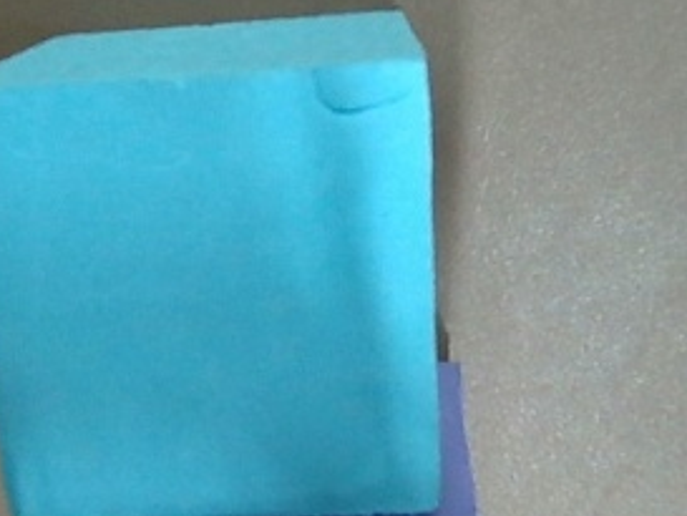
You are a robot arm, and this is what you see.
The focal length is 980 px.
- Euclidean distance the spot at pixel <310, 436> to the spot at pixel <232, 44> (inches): 2.2
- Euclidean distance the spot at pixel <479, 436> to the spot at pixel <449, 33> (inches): 3.1
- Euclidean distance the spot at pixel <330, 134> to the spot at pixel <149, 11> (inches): 2.7
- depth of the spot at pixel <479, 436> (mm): 193
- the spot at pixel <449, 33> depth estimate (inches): 6.6
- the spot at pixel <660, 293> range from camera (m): 0.183
